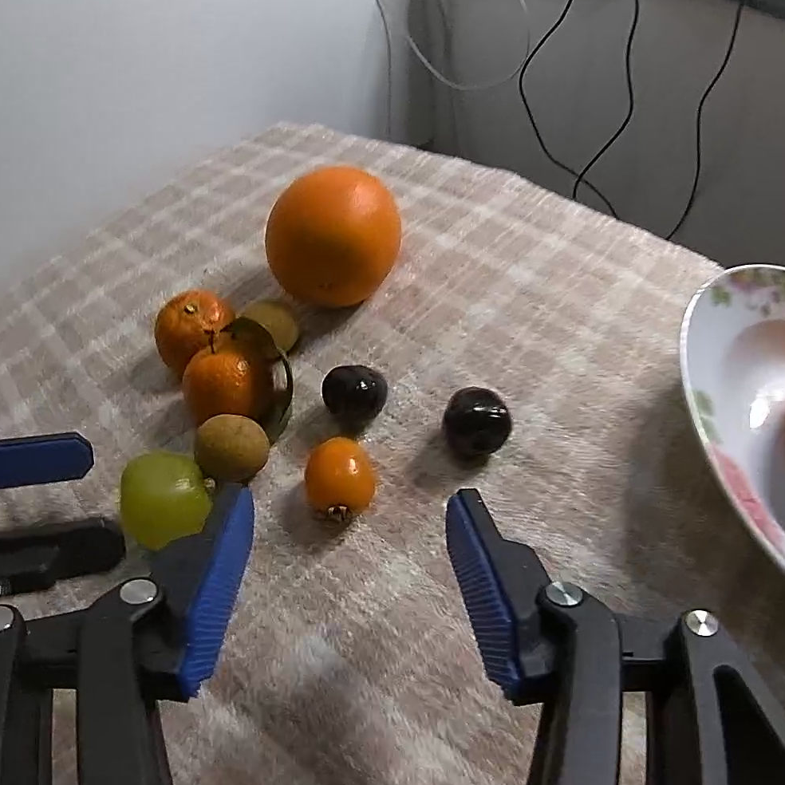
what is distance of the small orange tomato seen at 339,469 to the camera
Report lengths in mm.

157

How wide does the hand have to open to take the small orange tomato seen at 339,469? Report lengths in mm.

23

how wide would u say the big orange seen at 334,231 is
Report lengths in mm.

62

